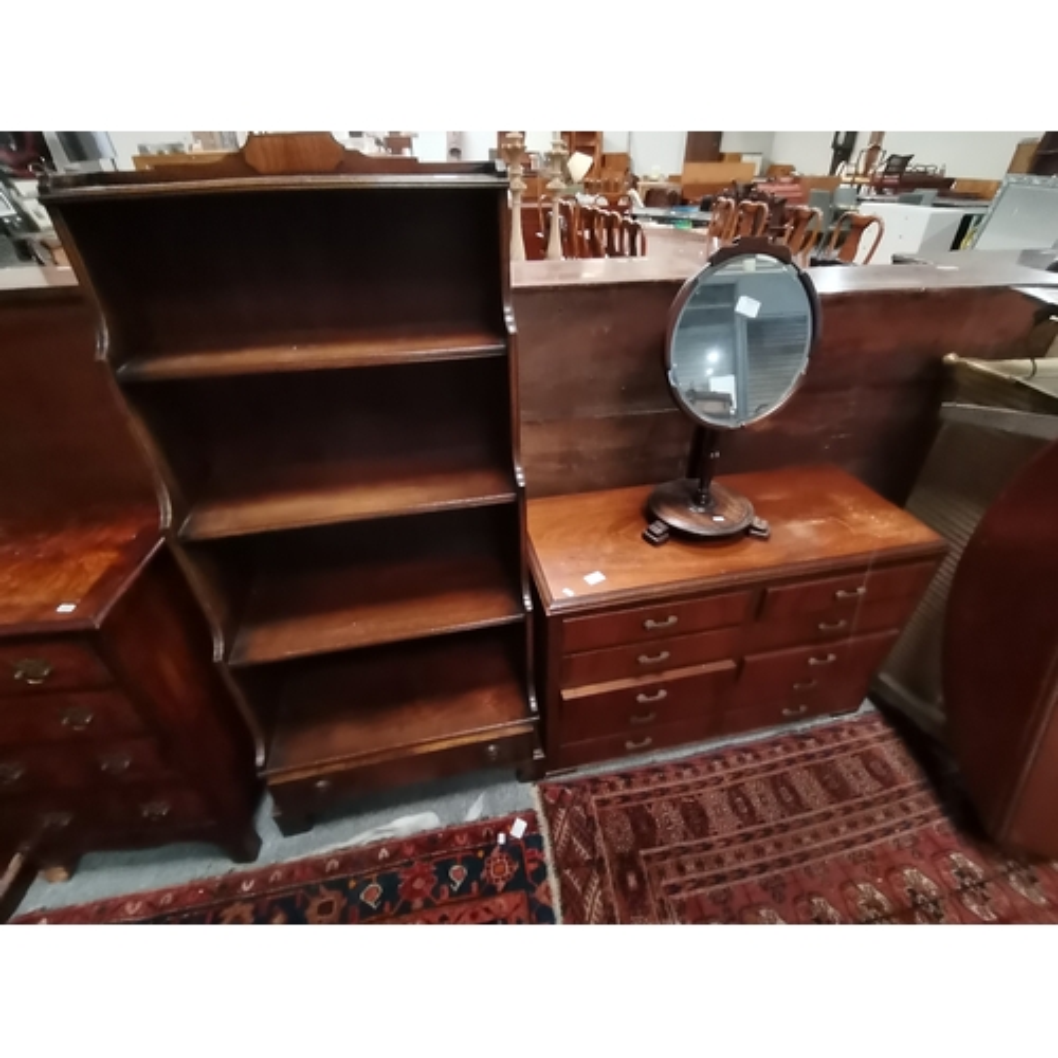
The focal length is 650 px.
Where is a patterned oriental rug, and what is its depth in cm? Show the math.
Position in the image: (362, 885)
Opposite edges: (15, 919), (544, 868)
Span in pixels = sqrt((544 - 15)^2 + (919 - 868)^2) = 531 px
Real span: about 106.9 cm
Depth = focal length * real span / span in pixels = 650 * 106.9 / 531 = 130.9 cm
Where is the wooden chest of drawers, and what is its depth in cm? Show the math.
Position in the image: (716, 614)
Opposite edges: (542, 657), (940, 555)
Span in pixels = sqrt((940 - 542)^2 + (657 - 555)^2) = 411 px
Real span: about 85.3 cm
Depth = focal length * real span / span in pixels = 650 * 85.3 / 411 = 134.9 cm
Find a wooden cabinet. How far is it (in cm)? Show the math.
Position in the image: (333, 449)
Opposite edges: (250, 144), (422, 773)
Span in pixels = sqrt((422 - 250)^2 + (773 - 144)^2) = 652 px
Real span: about 114.5 cm
Depth = focal length * real span / span in pixels = 650 * 114.5 / 652 = 114.1 cm
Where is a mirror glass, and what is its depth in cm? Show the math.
Position in the image: (741, 341)
Opposite edges: (705, 424), (773, 259)
Span in pixels = sqrt((773 - 705)^2 + (424 - 259)^2) = 178 px
Real span: about 33.7 cm
Depth = focal length * real span / span in pixels = 650 * 33.7 / 178 = 123.1 cm
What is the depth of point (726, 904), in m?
1.286
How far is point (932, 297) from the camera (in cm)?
142.2
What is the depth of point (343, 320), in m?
1.066
